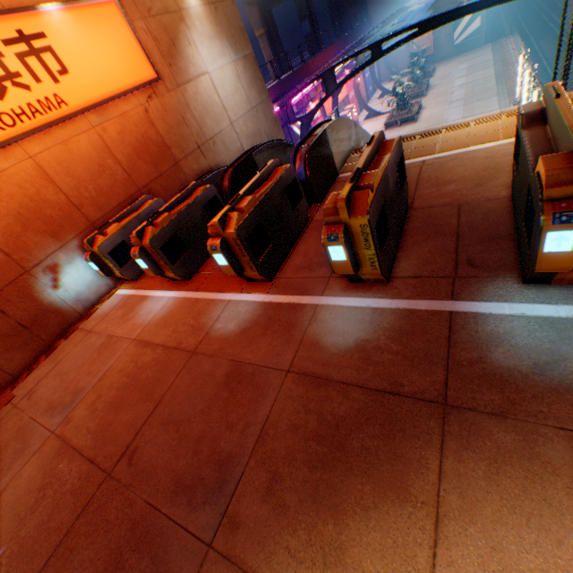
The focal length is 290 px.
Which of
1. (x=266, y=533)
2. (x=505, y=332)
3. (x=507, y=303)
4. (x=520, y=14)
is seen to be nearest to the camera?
(x=266, y=533)

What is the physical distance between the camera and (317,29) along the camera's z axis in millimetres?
43594

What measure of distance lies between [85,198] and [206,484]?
6.25 m

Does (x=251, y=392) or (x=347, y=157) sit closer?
(x=251, y=392)

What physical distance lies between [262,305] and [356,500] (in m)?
2.53

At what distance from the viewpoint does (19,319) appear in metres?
5.26

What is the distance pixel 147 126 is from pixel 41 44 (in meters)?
2.24

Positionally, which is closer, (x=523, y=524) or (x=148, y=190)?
(x=523, y=524)

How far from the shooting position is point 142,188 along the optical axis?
719cm

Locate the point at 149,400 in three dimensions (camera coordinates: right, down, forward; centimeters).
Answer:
(-171, 142, 357)

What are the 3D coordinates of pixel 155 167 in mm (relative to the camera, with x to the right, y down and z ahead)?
(-3416, -3089, 7461)

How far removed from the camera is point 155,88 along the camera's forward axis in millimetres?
7434

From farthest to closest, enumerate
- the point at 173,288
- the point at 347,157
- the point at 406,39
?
the point at 406,39 → the point at 347,157 → the point at 173,288

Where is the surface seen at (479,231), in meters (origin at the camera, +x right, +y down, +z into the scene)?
(2.37, -0.68, 3.52)

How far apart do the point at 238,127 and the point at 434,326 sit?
32.5 feet

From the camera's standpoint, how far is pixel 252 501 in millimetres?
2301

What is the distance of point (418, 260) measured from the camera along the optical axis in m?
3.56

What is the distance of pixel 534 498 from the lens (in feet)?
5.68

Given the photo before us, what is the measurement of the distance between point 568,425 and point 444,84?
37235mm

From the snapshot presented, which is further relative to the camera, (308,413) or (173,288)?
(173,288)

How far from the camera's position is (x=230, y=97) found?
9.72 metres

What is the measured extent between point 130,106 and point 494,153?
307 inches

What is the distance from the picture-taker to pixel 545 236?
2113mm
